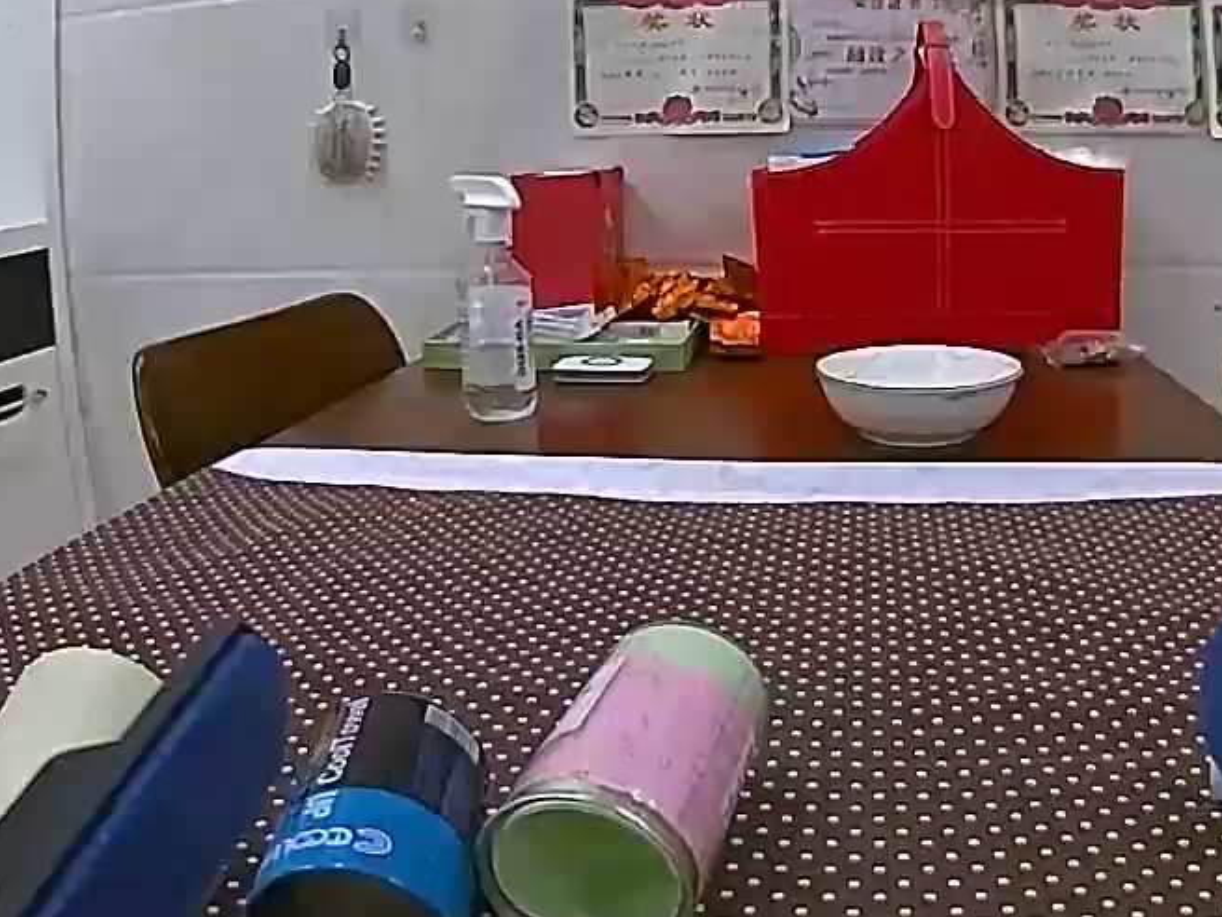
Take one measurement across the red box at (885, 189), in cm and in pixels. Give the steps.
Actual size ≈ 41.4 cm
Endpoints: (750, 192), (1123, 185)
Size in the image = √((1123 - 750)² + (192 - 185)²) = 373 px
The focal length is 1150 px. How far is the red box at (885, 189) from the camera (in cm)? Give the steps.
Distance from the camera = focal length × actual size / size in the image = 1150 × 41.4 / 373 = 127.6 cm
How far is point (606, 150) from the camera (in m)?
1.468
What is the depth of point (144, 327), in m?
1.566
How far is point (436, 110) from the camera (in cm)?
148.1
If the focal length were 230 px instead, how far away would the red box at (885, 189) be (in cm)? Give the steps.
Distance from the camera = focal length × actual size / size in the image = 230 × 41.4 / 373 = 25.5 cm
